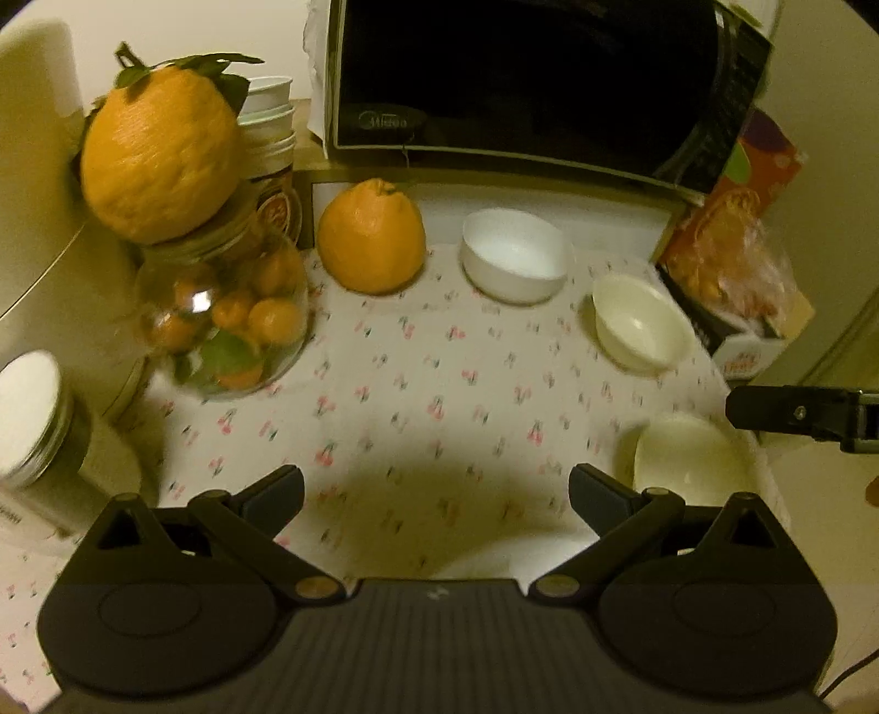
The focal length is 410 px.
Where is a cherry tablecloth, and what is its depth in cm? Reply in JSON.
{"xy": [439, 384], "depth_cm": 31.2}
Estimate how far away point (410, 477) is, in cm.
26.2
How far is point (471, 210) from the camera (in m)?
0.420
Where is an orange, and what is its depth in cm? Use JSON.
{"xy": [371, 235], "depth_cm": 30.7}
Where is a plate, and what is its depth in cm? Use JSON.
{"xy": [483, 560], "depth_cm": 23.4}
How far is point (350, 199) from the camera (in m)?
0.305
